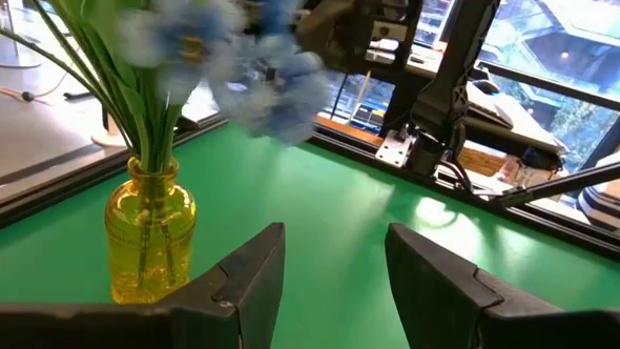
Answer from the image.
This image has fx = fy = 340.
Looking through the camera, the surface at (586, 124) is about 116.2in away.
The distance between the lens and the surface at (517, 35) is 114.7in.
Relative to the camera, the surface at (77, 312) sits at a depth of 1.3in.
